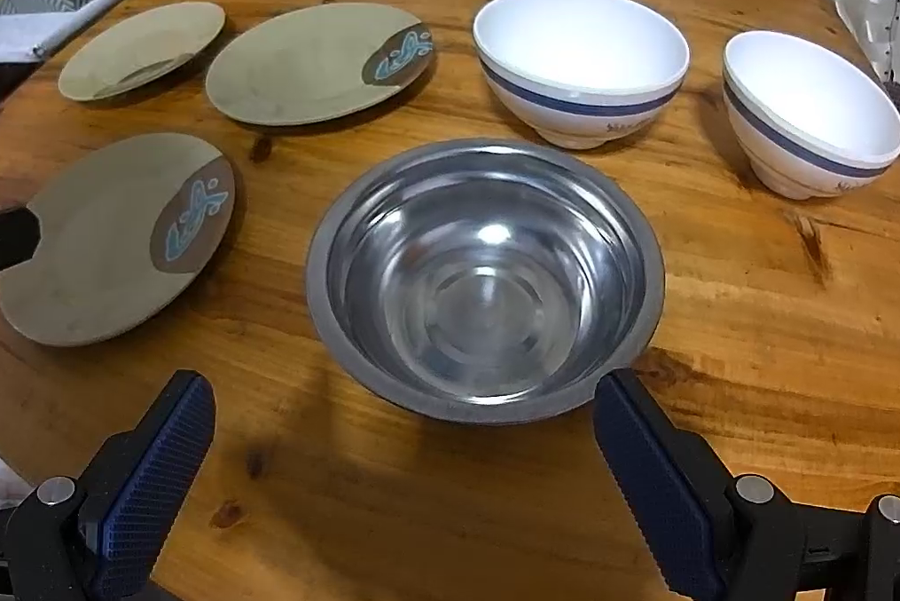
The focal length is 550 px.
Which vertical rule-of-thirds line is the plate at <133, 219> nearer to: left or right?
left
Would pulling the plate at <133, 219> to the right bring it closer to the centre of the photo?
yes
